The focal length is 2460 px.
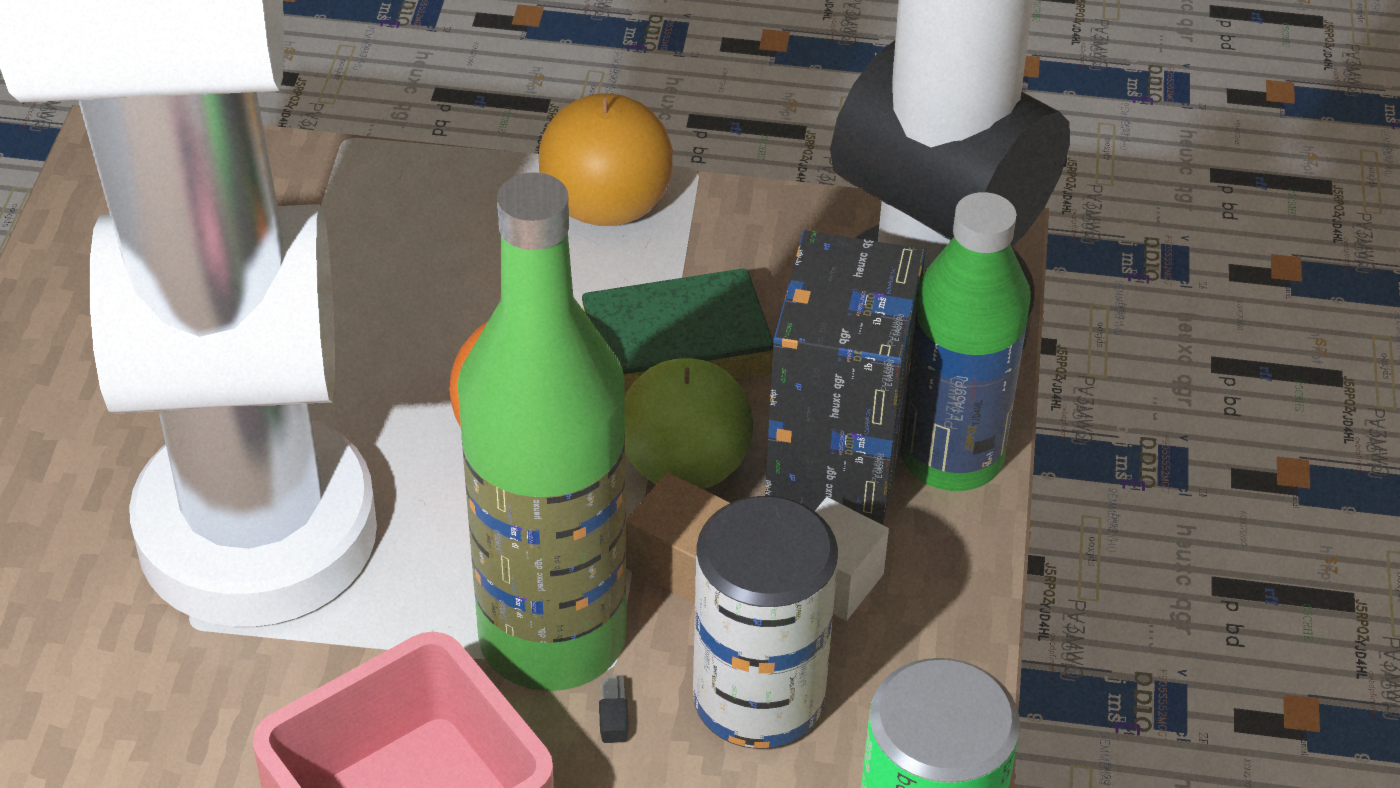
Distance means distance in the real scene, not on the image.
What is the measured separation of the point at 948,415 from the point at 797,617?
196mm

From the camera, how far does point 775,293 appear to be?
1.43 meters

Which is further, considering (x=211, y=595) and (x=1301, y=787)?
(x=1301, y=787)

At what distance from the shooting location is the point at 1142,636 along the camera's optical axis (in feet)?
7.19

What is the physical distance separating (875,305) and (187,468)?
0.35m

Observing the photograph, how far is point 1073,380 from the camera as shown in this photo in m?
2.40

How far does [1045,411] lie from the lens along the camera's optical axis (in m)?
2.37

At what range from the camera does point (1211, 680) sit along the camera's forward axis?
215.9cm

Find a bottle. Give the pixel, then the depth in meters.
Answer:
(544, 460), 1.103 meters

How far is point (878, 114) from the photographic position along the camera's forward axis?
128.7 centimetres

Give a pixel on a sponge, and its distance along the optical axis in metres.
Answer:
(685, 323), 1.372 metres

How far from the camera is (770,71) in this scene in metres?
2.71

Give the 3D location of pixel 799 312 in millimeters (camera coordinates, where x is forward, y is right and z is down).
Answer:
(1230, 50, -41)

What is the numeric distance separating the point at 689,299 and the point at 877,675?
0.854ft

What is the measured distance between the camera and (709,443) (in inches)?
50.35

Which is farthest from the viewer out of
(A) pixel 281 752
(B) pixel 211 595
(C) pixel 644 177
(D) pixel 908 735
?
(C) pixel 644 177

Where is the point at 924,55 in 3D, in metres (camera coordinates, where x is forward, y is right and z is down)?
(1.233, 0.113, -0.170)

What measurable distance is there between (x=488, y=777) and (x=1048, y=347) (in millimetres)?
1337

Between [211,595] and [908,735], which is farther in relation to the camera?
[211,595]
